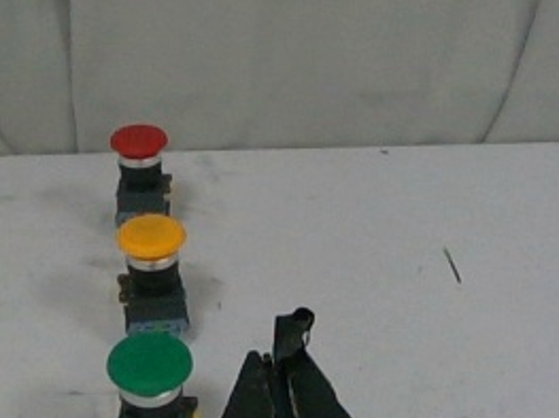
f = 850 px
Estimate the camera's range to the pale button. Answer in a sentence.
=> I can't see the pale button here.
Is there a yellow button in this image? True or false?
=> True.
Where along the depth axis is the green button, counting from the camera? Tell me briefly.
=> Close to 36.1 centimeters.
